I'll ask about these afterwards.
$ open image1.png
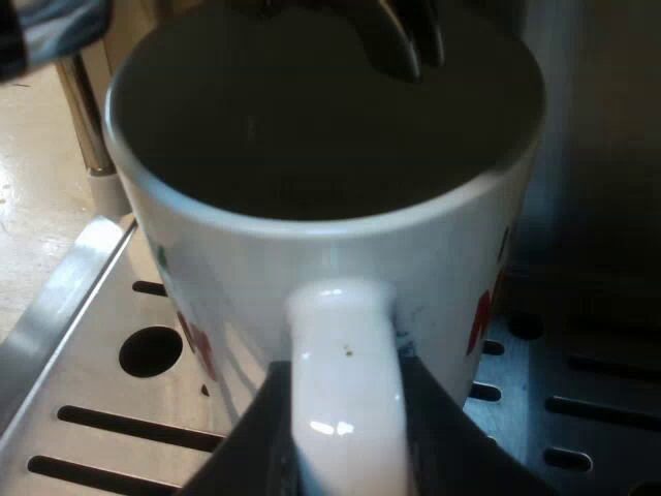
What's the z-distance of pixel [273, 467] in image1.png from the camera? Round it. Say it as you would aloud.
Three inches
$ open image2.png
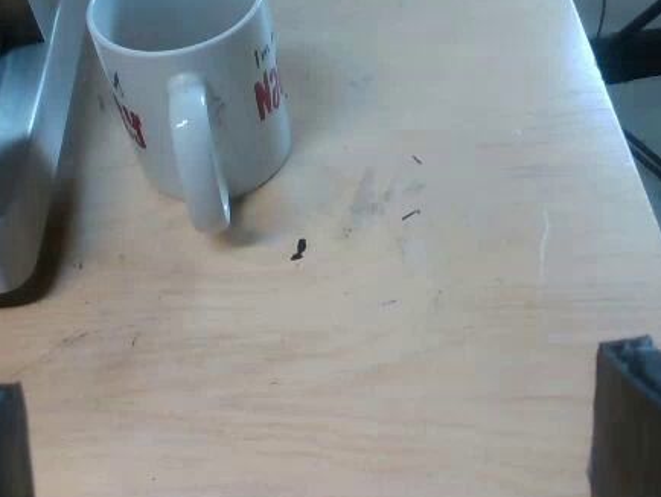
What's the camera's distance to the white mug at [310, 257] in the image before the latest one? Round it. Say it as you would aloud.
Four inches
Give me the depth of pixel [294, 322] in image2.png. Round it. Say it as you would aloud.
Sixteen inches
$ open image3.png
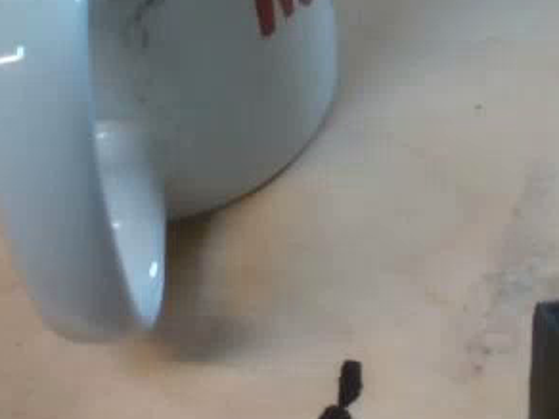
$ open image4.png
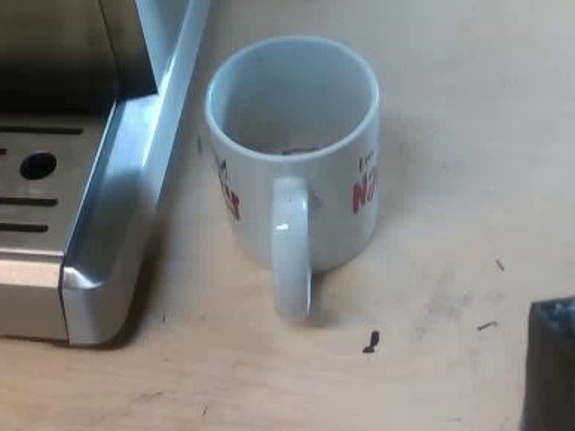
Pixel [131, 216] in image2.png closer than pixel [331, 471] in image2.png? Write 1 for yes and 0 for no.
0
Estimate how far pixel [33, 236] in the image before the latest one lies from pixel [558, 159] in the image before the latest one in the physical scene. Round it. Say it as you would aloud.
Four inches
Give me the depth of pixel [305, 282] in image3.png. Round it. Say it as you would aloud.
Nine inches
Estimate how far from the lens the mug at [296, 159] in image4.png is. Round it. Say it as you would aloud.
Sixteen inches
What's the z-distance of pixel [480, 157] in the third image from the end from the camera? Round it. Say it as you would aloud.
Eighteen inches
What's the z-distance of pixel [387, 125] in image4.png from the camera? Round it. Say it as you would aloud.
Twenty-one inches
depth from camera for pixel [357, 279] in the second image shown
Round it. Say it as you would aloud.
Seventeen inches
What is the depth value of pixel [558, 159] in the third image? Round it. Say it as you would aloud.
Nine inches
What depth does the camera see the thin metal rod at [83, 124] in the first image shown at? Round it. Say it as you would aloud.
Seven inches
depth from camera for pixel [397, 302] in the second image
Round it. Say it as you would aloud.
Sixteen inches
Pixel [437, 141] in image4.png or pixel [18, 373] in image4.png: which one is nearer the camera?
Pixel [18, 373] in image4.png
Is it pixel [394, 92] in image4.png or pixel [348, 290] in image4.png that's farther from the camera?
Pixel [394, 92] in image4.png
